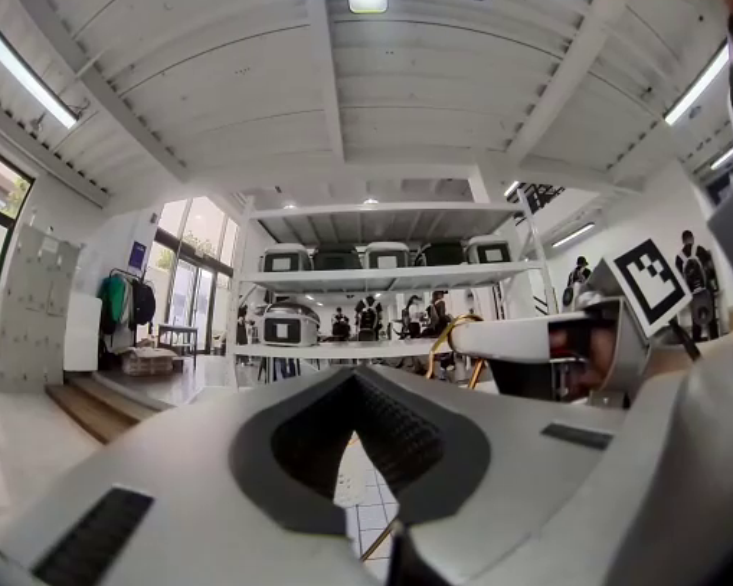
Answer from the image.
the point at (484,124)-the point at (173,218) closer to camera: the point at (484,124)
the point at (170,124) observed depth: 1.12 metres
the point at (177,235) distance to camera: 3.44 metres
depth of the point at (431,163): 1.88 metres
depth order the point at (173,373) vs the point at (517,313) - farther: the point at (173,373)
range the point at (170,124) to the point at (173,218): 3.09 metres
